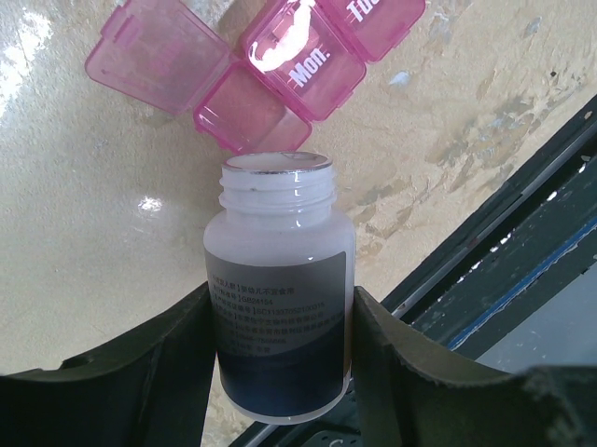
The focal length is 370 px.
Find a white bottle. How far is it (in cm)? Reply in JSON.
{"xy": [281, 249], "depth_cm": 10.1}
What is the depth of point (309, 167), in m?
0.10
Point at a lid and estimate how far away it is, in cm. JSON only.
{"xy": [291, 42], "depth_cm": 11.8}
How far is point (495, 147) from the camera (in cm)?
20.3
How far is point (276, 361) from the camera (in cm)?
11.2
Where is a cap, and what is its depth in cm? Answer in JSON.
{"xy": [156, 55], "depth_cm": 9.3}
